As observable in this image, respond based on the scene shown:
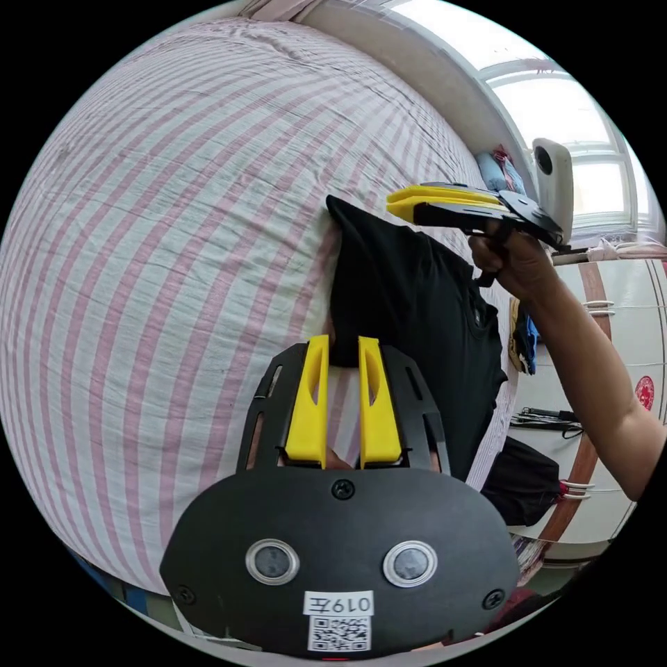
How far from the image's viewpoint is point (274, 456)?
0.201 ft

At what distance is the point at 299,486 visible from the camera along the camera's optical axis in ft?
0.15

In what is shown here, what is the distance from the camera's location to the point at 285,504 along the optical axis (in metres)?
0.04

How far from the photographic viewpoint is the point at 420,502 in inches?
1.64

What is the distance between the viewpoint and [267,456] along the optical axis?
0.06 m

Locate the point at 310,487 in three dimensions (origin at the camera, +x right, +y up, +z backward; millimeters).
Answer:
(-7, -43, -47)

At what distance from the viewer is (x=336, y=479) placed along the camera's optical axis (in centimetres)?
4.9

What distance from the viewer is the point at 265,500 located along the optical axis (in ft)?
0.14

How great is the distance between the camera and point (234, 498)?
0.137ft

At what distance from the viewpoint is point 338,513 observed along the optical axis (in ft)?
0.13
